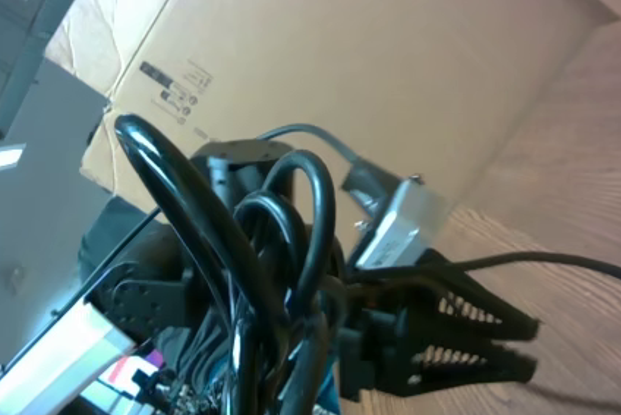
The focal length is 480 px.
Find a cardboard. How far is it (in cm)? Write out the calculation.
Location: (413, 66)
Opposite edges: (111, 98), (542, 86)
Apparent size = sqrt((542 - 111)^2 + (98 - 86)^2) = 431 px
Actual size: about 82.7 cm
Depth = focal length * actual size / apparent size = 480 * 82.7 / 431 = 92.1 cm
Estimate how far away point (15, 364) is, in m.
0.399
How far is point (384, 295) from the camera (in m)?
0.278
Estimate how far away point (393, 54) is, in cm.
89.1
